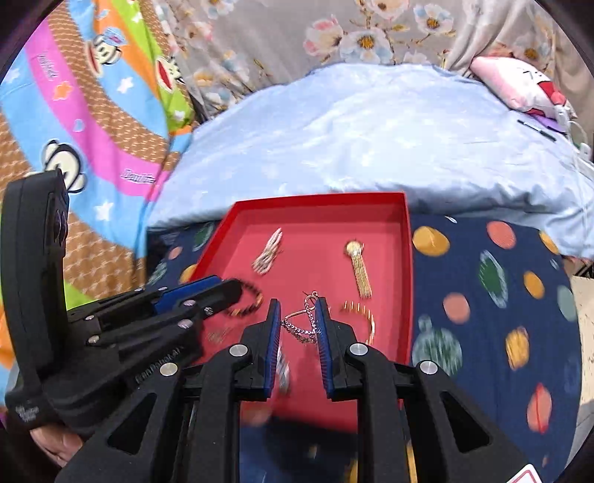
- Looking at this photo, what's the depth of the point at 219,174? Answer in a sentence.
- Seen from the camera, the point at 219,174 lies at a depth of 43.9 centimeters.
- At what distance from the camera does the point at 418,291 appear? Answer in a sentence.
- The z-distance from the camera to the point at 418,291 is 21.4 centimeters.
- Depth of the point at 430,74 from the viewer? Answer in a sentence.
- In this image, the depth of the point at 430,74 is roughly 59.4 centimeters.
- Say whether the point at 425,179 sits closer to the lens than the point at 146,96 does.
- yes
